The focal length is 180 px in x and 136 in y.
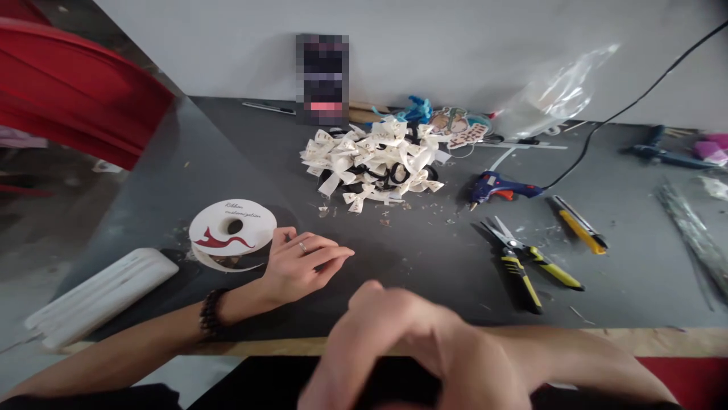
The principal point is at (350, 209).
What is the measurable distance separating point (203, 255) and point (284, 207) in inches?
5.93

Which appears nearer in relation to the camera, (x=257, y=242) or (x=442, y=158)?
(x=257, y=242)

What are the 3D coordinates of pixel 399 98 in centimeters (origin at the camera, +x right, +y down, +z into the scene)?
(11.0, -33.1, 40.4)

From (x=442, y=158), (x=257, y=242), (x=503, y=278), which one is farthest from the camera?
(x=442, y=158)

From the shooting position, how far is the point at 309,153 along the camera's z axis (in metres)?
0.326

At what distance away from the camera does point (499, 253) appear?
0.317 metres

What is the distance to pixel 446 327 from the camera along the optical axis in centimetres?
9.1

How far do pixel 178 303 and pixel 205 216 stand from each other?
0.158 meters

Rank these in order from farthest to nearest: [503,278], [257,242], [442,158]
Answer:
[442,158] > [503,278] > [257,242]

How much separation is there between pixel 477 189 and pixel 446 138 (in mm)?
137

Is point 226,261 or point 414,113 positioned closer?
point 226,261

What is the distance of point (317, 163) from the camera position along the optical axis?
1.046 feet

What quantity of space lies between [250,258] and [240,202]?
0.396 feet

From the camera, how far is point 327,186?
1.087ft

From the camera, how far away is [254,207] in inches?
11.42

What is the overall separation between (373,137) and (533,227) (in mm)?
376

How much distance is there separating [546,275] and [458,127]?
0.407 meters

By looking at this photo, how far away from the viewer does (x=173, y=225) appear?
0.296 meters

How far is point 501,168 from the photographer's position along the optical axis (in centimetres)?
39.2

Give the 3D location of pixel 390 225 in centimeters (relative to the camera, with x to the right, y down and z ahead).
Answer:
(7.2, 3.7, 32.0)

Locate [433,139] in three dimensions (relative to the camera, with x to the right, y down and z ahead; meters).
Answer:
(0.148, -0.166, 0.322)

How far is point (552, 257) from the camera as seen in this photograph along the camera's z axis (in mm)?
320

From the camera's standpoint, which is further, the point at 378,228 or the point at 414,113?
the point at 414,113
